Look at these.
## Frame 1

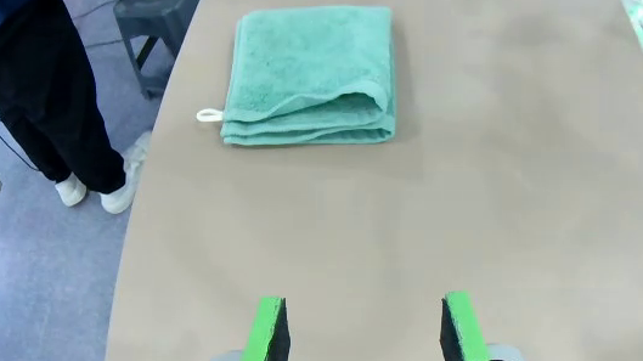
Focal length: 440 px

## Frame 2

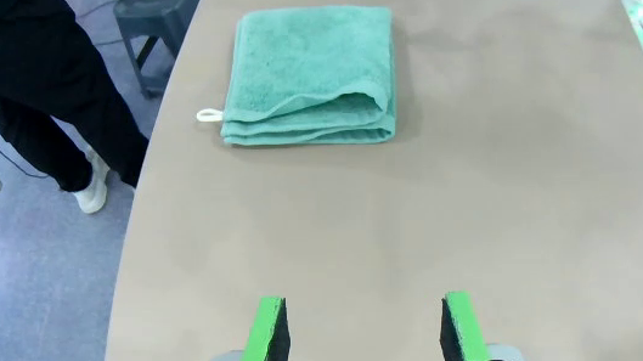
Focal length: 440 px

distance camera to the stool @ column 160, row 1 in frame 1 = 45.7 inches
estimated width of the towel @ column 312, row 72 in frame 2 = 6.8 inches
